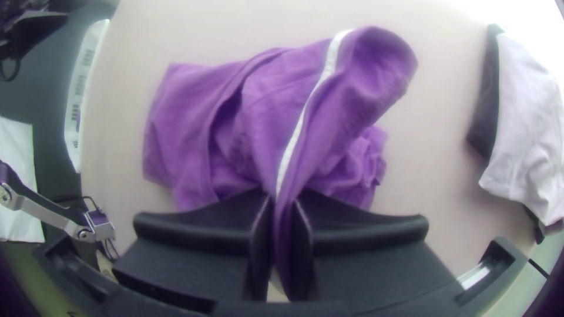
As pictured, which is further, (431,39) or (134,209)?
(134,209)

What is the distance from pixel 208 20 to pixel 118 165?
0.34 meters

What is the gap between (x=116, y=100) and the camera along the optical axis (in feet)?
1.07

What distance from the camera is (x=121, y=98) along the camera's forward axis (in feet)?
1.04

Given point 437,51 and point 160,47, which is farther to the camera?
point 160,47

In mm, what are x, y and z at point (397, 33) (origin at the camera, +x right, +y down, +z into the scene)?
(128, -113, 177)

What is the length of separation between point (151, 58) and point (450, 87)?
1.464 ft

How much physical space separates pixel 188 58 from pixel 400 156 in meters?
0.30

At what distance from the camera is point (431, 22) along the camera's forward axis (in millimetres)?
163

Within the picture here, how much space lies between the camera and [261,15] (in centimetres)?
22.5

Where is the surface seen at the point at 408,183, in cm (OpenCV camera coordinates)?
(13.0, 5.1, 17.6)

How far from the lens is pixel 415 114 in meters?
0.17

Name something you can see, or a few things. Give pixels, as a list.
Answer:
- t-shirt (194, 129)

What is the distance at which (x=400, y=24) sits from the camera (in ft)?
0.58

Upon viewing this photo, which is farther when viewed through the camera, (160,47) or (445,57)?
(160,47)

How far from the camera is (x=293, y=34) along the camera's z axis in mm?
213

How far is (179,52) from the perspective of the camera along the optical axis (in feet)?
0.87

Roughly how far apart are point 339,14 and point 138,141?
14.53 inches
